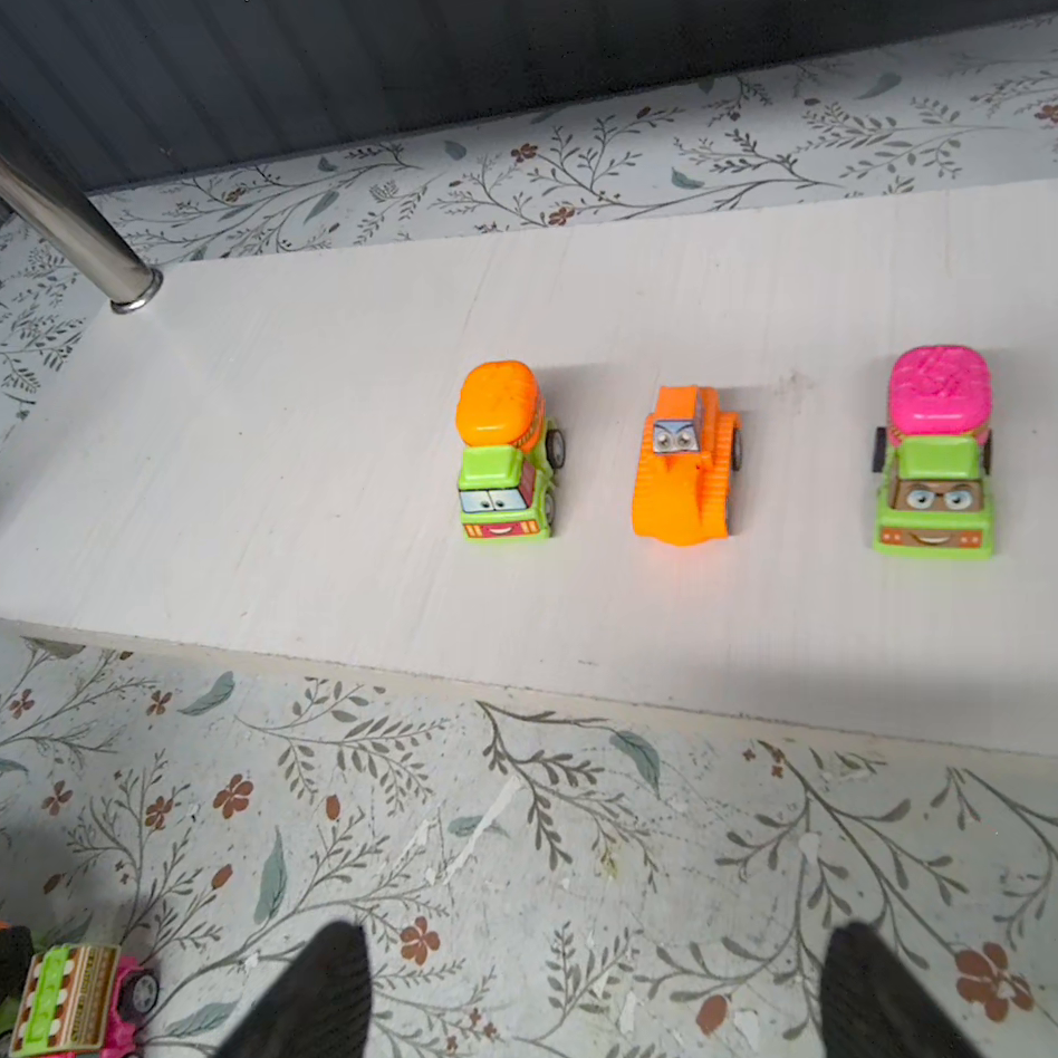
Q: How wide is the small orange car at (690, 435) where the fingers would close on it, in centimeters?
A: I'd say 2.7 cm.
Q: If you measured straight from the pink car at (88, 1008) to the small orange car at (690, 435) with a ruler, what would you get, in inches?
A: Around 10.5 in, point to point.
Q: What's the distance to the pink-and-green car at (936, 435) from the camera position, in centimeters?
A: Roughly 19.4 cm.
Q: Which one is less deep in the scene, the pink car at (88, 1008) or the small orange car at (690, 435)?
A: The small orange car.
